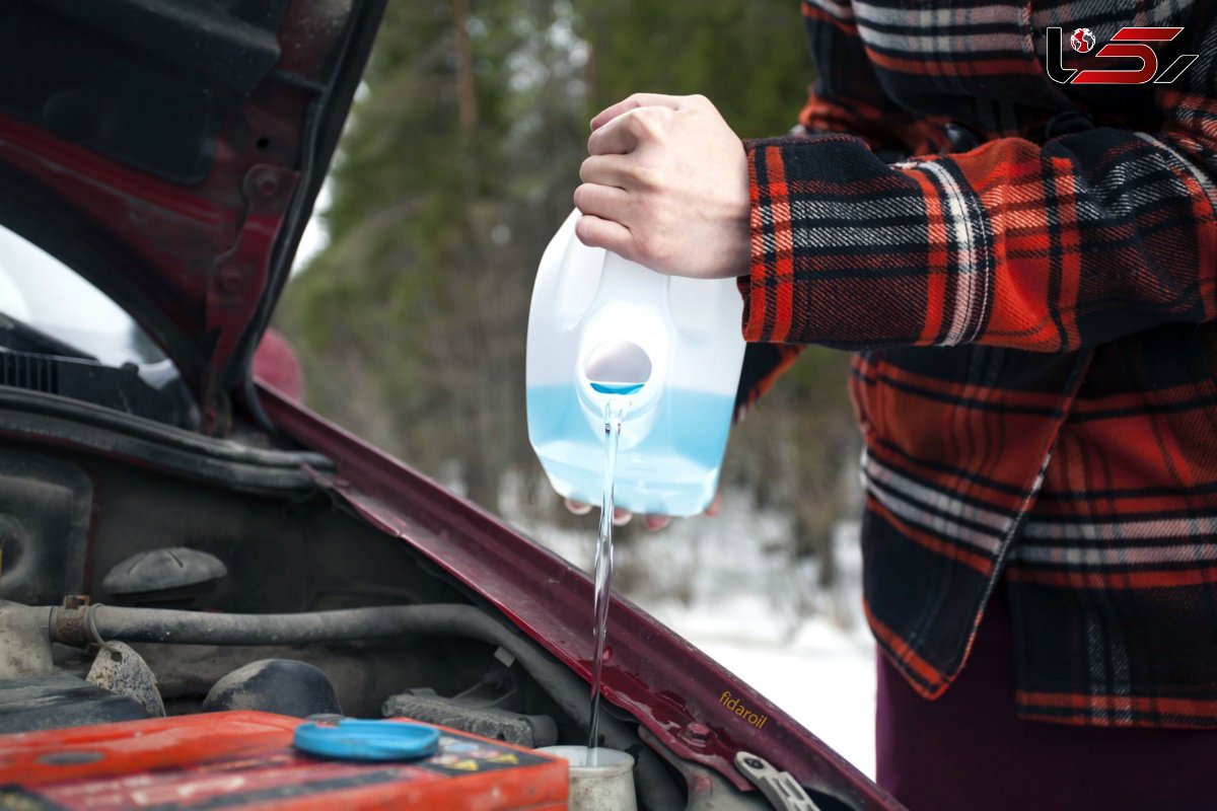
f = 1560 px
breadth of the white plastic jug seen at <635, 372> (millimeters): 172
distance from camera to the pouring liquid stream seen at <604, 554> (millimeters): 1081
object length the blue battery cap seen at <366, 739> (millimeters): 82
longest extent of the pouring liquid stream seen at <604, 554> (millimeters): 261
